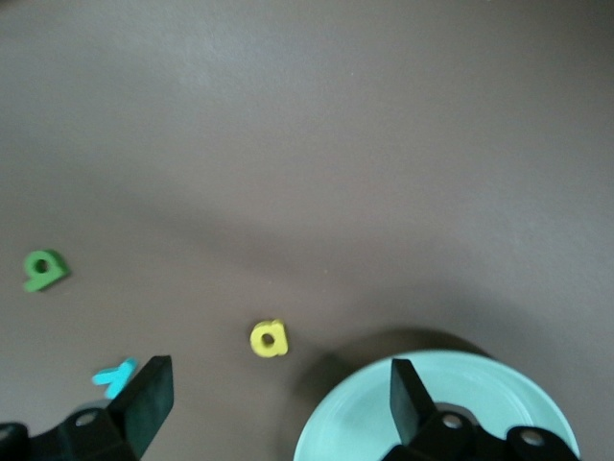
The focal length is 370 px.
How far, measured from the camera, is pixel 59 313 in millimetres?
278

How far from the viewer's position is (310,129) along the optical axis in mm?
247

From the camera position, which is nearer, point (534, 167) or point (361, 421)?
point (534, 167)

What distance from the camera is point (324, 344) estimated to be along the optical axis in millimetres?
272

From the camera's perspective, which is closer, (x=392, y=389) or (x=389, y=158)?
(x=392, y=389)

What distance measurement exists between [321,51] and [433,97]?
78mm

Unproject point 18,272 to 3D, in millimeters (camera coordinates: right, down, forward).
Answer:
(-216, 30, 274)

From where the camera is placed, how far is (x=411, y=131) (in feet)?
0.800

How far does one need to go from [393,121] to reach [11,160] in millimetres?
267

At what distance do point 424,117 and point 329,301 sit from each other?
0.140 meters

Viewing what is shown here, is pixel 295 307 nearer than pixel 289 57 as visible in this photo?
No

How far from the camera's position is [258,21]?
0.776 feet

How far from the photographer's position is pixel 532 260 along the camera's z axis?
255mm

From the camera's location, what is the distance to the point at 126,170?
0.257m

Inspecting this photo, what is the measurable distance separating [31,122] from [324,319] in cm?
24.7

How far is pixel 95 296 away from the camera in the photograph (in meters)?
0.274

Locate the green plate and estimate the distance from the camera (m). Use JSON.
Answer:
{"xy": [489, 392], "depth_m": 0.263}

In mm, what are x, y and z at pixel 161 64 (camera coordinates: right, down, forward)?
(-98, -111, 244)
